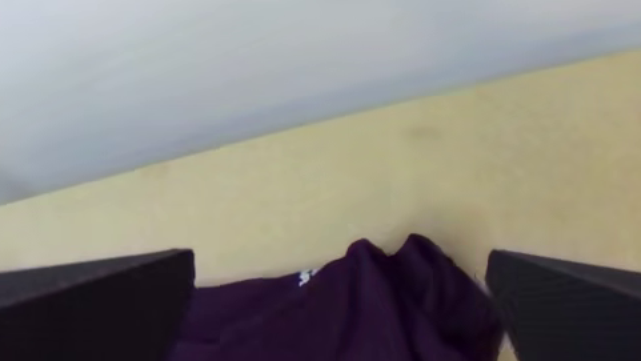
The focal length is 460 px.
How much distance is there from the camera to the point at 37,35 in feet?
1.449

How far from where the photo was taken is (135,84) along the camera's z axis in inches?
20.51

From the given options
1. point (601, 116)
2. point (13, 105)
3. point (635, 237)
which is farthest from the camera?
point (13, 105)

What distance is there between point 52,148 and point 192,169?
30.9 centimetres

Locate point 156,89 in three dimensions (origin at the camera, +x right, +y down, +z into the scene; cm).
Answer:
(-20.3, -10.8, 53.1)

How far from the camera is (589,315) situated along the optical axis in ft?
0.211

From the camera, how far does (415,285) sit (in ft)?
1.088

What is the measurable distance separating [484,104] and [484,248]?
13.9cm

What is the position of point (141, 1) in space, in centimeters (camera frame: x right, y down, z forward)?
(-18.5, -17.9, 41.8)

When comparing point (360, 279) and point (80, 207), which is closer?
point (360, 279)

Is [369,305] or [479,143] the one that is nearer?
[369,305]

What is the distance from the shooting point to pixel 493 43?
1.546ft

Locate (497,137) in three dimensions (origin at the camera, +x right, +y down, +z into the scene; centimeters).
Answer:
(15.5, -3.6, 38.0)

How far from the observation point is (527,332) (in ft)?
0.282

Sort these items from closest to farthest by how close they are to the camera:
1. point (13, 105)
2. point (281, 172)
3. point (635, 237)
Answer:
point (635, 237)
point (281, 172)
point (13, 105)

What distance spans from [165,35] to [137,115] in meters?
0.153

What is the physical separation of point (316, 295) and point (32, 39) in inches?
16.97

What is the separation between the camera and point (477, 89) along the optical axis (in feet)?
1.342

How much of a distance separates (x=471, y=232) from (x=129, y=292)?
31.6 centimetres

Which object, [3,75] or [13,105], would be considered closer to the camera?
[3,75]

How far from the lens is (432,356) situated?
29.8 centimetres

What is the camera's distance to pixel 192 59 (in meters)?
0.491

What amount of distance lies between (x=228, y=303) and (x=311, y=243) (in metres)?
0.092
